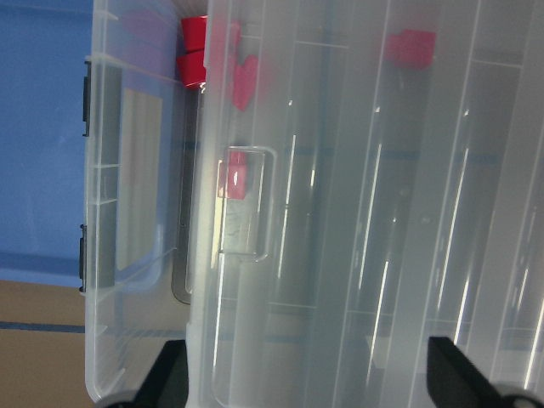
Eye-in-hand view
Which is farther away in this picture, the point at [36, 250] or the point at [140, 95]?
point at [36, 250]
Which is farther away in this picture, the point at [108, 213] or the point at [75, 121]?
point at [75, 121]
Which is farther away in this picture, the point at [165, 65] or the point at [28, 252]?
point at [28, 252]
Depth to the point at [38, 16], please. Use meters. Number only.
0.430
